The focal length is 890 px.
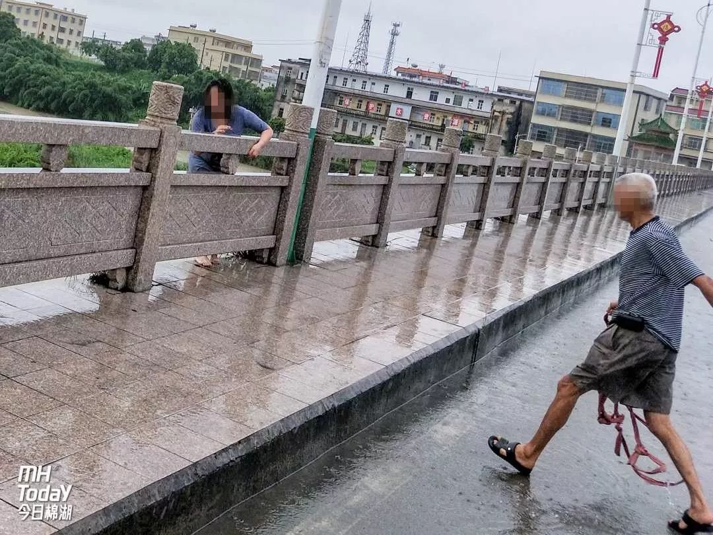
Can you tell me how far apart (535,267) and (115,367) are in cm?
789

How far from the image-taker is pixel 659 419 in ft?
15.8

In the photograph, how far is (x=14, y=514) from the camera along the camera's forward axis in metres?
2.99

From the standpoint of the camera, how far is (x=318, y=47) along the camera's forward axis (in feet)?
27.7

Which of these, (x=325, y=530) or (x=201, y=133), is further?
(x=201, y=133)

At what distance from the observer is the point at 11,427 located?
3693mm

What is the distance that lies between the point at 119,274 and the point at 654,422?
374 centimetres

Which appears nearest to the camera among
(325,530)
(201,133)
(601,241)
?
(325,530)

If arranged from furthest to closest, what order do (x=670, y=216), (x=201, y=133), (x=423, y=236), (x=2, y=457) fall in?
(x=670, y=216)
(x=423, y=236)
(x=201, y=133)
(x=2, y=457)

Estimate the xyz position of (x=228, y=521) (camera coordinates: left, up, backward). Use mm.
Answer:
(575, -1137, -3994)

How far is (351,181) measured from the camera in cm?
954

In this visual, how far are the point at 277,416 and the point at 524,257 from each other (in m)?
8.42

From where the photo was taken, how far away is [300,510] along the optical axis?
168 inches

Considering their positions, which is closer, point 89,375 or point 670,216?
point 89,375

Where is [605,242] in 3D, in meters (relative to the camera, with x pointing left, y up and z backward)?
(-4.57, 0.46, -16.41)

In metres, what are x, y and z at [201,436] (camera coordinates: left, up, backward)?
(0.70, -0.76, -4.03)

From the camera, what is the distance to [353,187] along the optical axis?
9.66 meters

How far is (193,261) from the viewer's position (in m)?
7.91

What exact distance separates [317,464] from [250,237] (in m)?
3.41

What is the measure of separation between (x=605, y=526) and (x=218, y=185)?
4.00 meters

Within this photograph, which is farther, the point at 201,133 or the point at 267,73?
the point at 267,73

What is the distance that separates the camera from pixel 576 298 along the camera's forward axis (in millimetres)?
12008

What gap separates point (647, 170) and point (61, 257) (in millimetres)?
29055
